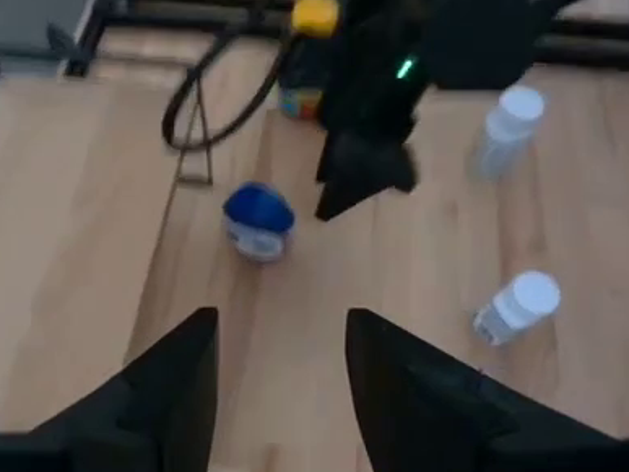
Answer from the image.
Operator: Between the spot at (478, 82) and the spot at (364, 329), what's closest to the camera?
Robot: The spot at (364, 329)
Operator: Which is nearer in depth, the spot at (239, 301) or the spot at (347, 56)?
Robot: The spot at (347, 56)
Operator: What's the 3D distance the spot at (364, 329) to the spot at (347, 56)?
Robot: 0.317 m
Operator: Report the depth value at the spot at (425, 357).
Robot: 0.084 m
